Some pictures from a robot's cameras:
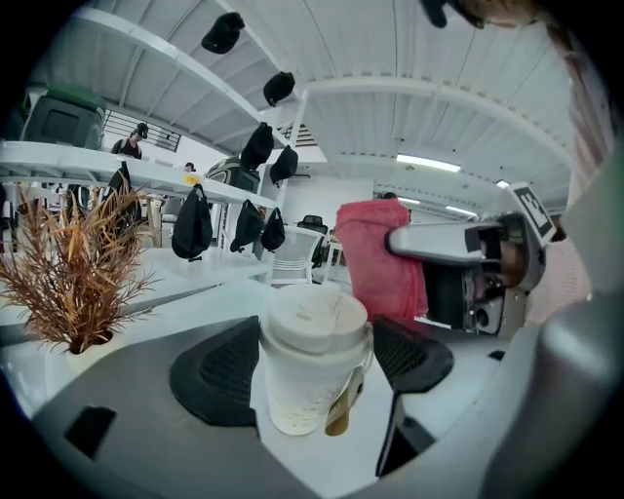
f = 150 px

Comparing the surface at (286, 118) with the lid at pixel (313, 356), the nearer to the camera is the lid at pixel (313, 356).
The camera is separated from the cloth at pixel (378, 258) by thirteen centimetres.
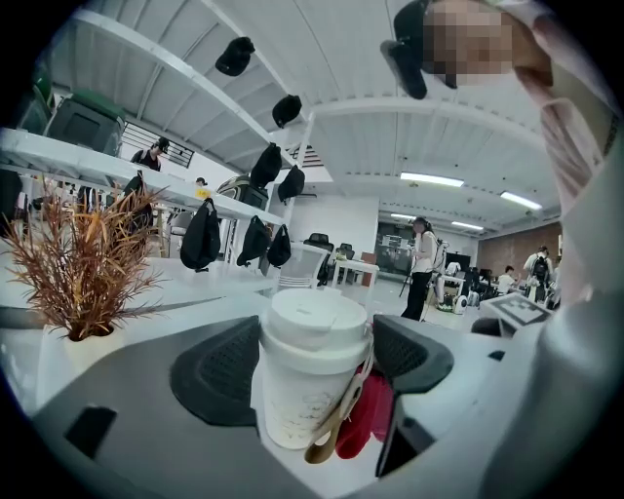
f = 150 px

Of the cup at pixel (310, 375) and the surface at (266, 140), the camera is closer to the cup at pixel (310, 375).
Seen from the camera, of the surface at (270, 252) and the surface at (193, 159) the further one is the surface at (193, 159).
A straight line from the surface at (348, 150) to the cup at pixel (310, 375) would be three hundred twenty-four centimetres long.
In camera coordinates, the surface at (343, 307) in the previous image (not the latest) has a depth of nine centimetres.
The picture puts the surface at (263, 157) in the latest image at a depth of sixty-four centimetres.
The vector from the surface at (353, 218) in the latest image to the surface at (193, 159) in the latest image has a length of five hundred ninety-six centimetres.
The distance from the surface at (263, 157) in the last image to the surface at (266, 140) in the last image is fourteen centimetres.
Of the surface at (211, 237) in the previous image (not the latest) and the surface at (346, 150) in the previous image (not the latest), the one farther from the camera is the surface at (346, 150) in the previous image (not the latest).
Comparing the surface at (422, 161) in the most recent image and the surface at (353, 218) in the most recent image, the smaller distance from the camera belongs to the surface at (422, 161) in the most recent image.
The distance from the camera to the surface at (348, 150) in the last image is two hundred fifty-four centimetres.
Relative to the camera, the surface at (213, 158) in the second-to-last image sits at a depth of three hundred forty-four centimetres.
